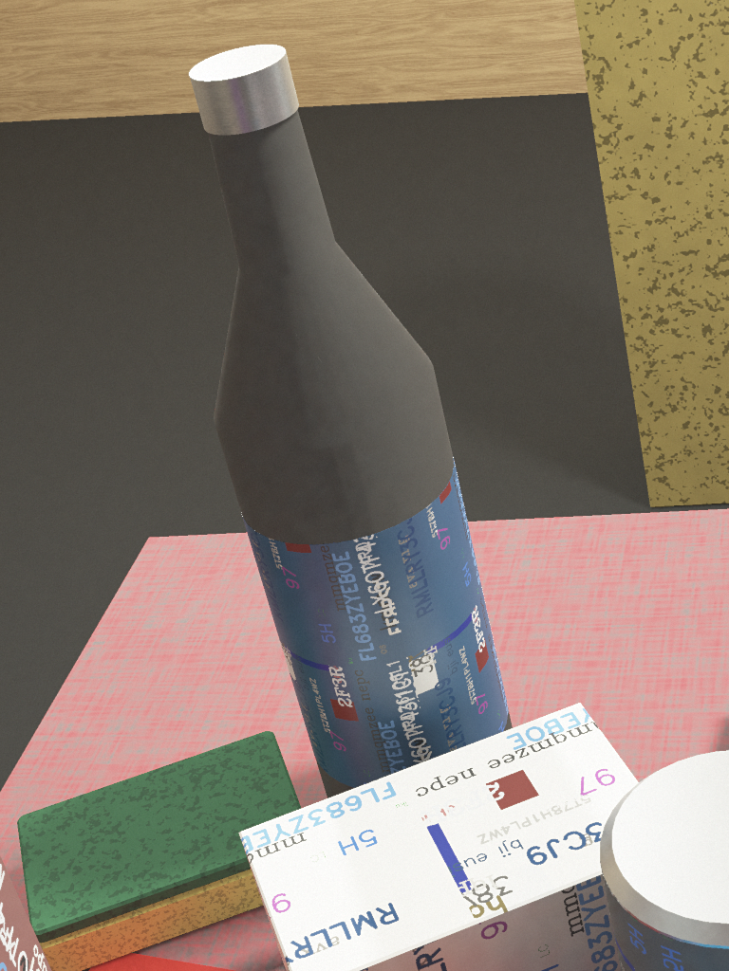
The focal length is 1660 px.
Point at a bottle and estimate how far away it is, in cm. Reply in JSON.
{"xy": [340, 460], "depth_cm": 52.9}
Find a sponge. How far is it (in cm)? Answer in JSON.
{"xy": [150, 852], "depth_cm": 62.3}
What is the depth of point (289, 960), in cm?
50.9
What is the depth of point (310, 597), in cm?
56.1
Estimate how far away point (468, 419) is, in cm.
261.1
